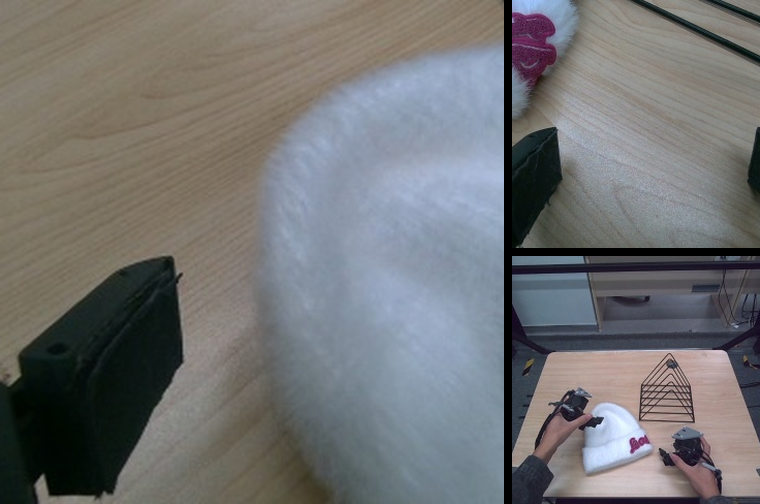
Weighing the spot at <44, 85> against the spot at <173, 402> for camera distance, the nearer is the spot at <173, 402>.
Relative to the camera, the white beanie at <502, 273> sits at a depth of 14.3 centimetres.
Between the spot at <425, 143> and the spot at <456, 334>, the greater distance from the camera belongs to the spot at <425, 143>.
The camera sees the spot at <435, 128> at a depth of 17.0 centimetres.
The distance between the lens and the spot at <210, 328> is 15.5 centimetres.
